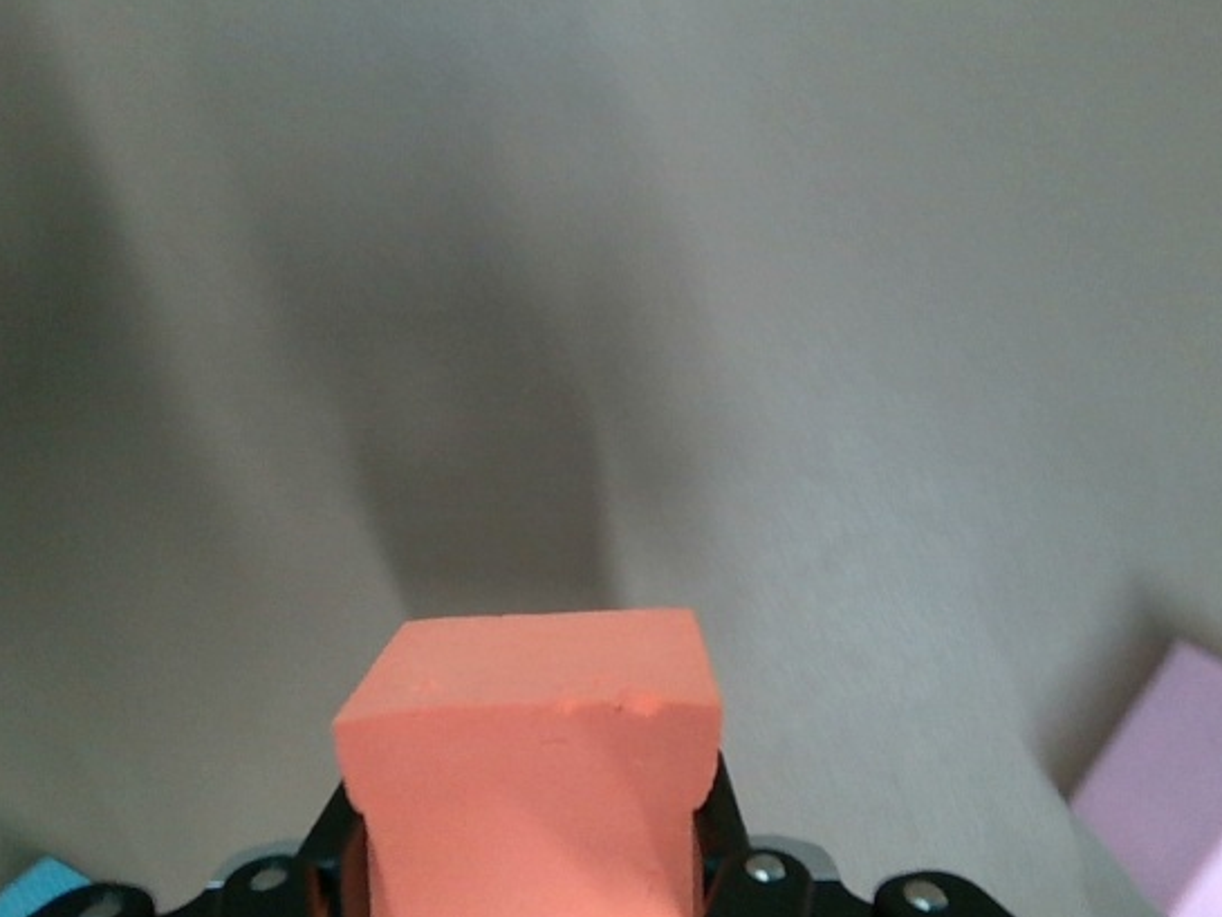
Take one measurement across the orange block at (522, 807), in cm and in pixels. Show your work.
Actual span ≈ 5.2 cm
Edges: (359, 807), (693, 807)
Apparent span = 693 − 359 = 334 px
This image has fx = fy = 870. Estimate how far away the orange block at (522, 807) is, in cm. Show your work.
Depth = focal length × actual span / apparent span = 870 × 5.2 / 334 = 13.5 cm
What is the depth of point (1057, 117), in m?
0.25
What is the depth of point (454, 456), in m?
0.28
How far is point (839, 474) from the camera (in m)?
0.27
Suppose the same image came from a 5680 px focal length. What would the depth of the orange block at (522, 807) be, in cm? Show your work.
Depth = focal length × actual span / apparent span = 5680 × 5.2 / 334 = 88.4 cm
